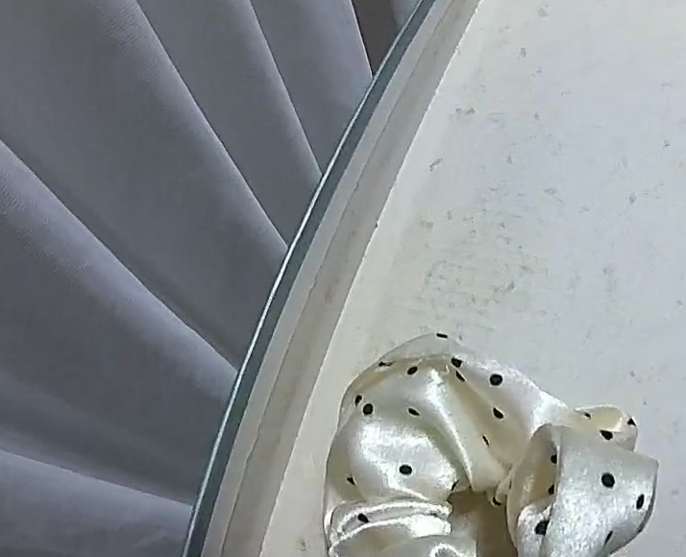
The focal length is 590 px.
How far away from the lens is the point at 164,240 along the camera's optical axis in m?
0.36

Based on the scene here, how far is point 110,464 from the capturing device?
1.285 feet

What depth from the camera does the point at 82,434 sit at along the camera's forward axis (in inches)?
13.76

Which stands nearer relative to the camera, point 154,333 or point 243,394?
point 243,394

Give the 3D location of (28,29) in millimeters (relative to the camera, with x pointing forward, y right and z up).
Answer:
(221, -141, 116)

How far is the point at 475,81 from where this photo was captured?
0.634ft

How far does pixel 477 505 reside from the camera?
104 millimetres

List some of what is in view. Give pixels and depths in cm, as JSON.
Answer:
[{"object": "shallow white tray", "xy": [649, 198], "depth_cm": 15.6}]

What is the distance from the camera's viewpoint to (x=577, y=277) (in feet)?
0.49

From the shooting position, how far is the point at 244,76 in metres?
0.37

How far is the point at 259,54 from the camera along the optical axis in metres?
0.37

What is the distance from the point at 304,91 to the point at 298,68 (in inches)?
0.92

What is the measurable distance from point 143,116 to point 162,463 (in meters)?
0.27

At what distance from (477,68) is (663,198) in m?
0.08

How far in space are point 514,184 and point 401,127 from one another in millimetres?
38

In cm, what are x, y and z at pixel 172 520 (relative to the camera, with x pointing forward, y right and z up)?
(41.6, -13.6, -17.5)

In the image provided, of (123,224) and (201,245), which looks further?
(201,245)

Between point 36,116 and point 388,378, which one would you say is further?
point 36,116
